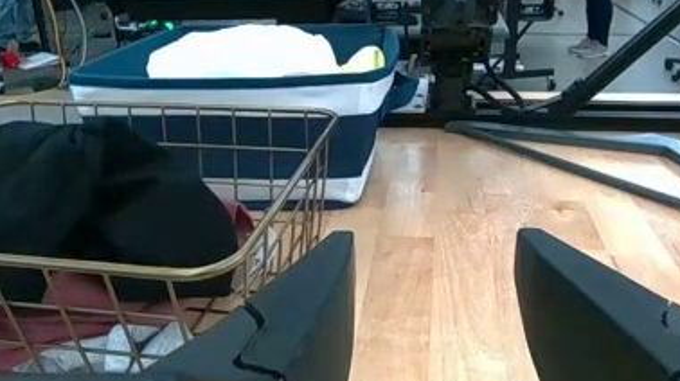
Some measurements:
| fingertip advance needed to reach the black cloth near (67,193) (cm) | 18 |
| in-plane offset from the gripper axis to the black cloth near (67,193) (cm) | left by 17, then down by 7 |
